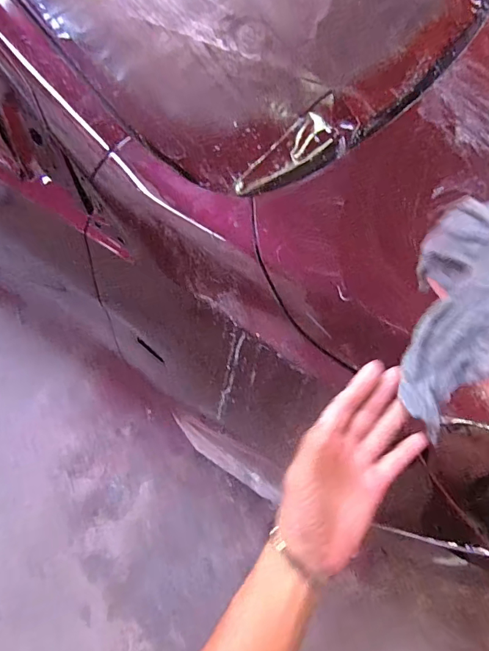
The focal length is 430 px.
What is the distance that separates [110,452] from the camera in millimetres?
1417

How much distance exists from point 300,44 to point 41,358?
129.3 cm

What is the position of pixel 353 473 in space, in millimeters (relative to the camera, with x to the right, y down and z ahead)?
(105, 140, 422)

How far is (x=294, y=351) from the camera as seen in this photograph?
60.6 centimetres

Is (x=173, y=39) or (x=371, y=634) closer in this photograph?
(x=173, y=39)

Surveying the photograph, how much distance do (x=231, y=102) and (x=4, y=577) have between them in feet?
4.382

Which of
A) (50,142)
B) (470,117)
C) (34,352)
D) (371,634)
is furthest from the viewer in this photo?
(34,352)

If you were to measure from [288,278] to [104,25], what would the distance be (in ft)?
1.329

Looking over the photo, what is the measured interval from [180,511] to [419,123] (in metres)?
1.205

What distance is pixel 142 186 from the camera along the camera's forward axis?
575mm

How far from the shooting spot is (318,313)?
570 millimetres

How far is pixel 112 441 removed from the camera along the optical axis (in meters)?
1.434

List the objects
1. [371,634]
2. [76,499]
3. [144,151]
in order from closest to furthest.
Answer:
[144,151] → [371,634] → [76,499]

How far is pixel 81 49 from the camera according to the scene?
1.740 feet

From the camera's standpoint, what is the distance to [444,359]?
420 millimetres

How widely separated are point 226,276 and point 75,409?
3.550ft

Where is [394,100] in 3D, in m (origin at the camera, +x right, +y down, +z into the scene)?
(0.267, -0.402, 0.731)

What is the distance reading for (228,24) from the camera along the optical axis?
593mm

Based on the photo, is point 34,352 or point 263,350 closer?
point 263,350

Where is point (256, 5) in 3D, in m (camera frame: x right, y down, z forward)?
(0.018, -0.484, 0.613)

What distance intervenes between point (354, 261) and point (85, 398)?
1.195 m

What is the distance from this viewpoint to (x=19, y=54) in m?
0.529

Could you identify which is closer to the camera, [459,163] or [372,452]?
[372,452]
